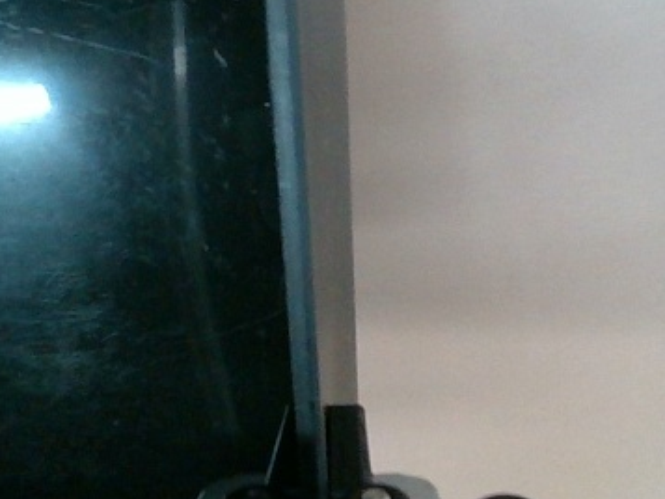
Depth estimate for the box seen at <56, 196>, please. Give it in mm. about 228 millimeters
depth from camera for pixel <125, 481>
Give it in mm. about 257 millimeters
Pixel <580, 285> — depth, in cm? about 39.8 centimeters
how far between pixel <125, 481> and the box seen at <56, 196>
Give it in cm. about 10.1 centimeters
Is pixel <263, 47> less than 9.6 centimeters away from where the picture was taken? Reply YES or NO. NO
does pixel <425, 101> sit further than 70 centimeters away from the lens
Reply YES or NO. NO
